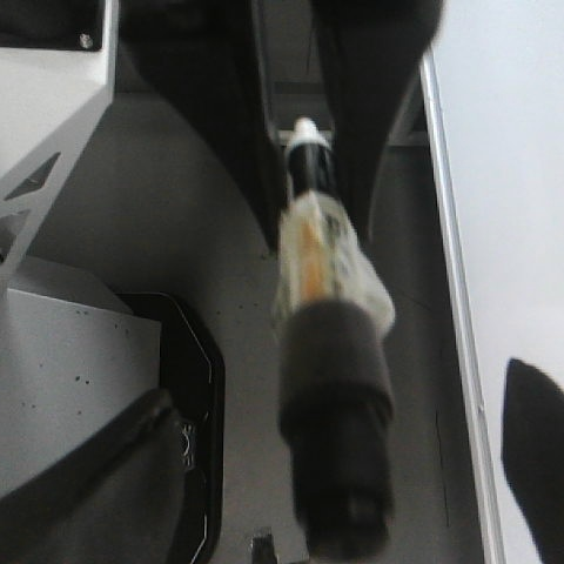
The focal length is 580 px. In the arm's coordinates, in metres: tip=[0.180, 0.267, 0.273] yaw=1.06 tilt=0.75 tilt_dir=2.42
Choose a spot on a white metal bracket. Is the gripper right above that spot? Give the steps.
White metal bracket: at (32, 176)
Where the gripper would land: (349, 427)
Offset right in the picture ≈ -0.182 m
Offset up in the picture ≈ 0.217 m
Picture right, in the arm's axes = (cos(yaw), sin(yaw)) = (cos(1.06), sin(1.06)) = (0.489, 0.872)
Picture up, in the arm's axes = (-sin(yaw), cos(yaw)) = (-0.872, 0.489)
Move = offset right * picture right + offset up * picture up = -0.182 * (0.489, 0.872) + 0.217 * (-0.872, 0.489) = (-0.278, -0.053) m
New position = tip + move = (0.180, 0.267) + (-0.278, -0.053) = (-0.098, 0.214) m
Length of the move = sqrt((-0.278)^2 + (-0.053)^2) = 0.283 m
Lined up (within 0.02 m)? 0.283 >= 0.02, so no
